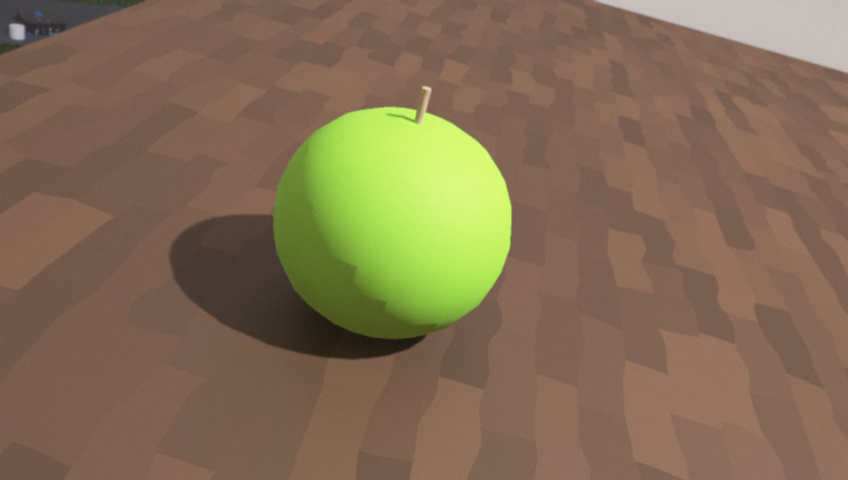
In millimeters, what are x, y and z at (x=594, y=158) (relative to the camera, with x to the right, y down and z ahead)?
(92, -44, 407)

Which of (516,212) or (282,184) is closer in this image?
(282,184)

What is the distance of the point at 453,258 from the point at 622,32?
59.3 cm

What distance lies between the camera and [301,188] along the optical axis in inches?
7.87

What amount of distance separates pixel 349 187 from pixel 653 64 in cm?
51.1

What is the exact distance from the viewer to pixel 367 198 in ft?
0.63

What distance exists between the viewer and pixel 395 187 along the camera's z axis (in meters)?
0.19

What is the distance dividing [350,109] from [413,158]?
0.20 m

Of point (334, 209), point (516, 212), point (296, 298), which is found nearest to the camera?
point (334, 209)

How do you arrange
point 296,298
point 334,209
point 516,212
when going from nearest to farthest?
1. point 334,209
2. point 296,298
3. point 516,212

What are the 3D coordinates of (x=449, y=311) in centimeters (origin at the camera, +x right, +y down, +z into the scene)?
(0.7, 2.0, 20.6)

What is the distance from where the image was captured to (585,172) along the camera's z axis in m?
0.39

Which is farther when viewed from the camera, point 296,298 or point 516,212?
point 516,212

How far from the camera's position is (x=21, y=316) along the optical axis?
20.0 centimetres

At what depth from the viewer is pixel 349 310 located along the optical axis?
0.20 metres

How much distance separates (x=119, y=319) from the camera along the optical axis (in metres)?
0.21

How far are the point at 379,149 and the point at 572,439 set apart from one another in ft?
0.32

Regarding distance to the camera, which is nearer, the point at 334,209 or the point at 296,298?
the point at 334,209

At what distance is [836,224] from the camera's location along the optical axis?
40.9 cm

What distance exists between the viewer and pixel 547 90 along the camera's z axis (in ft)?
1.63

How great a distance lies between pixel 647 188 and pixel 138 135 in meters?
0.25

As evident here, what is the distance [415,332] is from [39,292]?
10.6 cm

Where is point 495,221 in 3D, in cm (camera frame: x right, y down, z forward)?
(2.0, -0.5, 20.5)
